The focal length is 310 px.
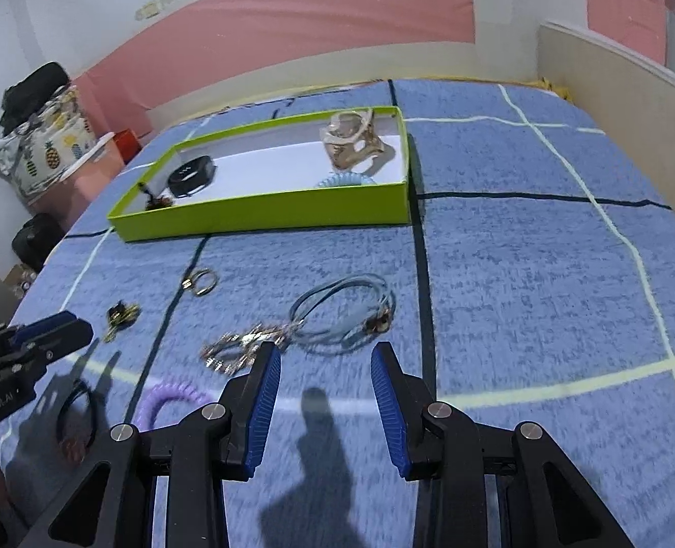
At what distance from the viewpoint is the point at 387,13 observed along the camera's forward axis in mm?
957

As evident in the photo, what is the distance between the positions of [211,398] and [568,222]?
265 mm

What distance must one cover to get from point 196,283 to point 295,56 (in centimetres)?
137.5

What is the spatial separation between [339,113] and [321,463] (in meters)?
0.291

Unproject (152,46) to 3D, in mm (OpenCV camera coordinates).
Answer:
(-936, -1182, 1080)

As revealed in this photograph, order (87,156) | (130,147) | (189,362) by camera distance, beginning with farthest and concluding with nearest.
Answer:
(130,147), (87,156), (189,362)

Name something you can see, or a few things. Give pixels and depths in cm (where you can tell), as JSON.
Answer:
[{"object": "purple coil tie", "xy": [166, 395]}, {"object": "wooden board", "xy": [631, 85]}, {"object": "green box", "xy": [275, 217], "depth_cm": 21.7}, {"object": "black-and-gold charm tie", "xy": [121, 317]}, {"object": "light blue coil tie", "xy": [344, 181]}]

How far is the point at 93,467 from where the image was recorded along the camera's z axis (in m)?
0.045

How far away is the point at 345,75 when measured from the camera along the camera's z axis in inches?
47.82

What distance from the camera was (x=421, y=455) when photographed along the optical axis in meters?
0.066

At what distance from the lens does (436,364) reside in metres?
0.142

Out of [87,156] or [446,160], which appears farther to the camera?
[87,156]

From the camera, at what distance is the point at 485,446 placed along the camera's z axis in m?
0.066

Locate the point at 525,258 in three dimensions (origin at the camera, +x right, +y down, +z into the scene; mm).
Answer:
(119, -10, 173)

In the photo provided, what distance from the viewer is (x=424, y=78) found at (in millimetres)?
1168

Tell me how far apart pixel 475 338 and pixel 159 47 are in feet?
5.921

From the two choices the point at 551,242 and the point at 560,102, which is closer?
the point at 551,242

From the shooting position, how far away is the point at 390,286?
0.177 metres
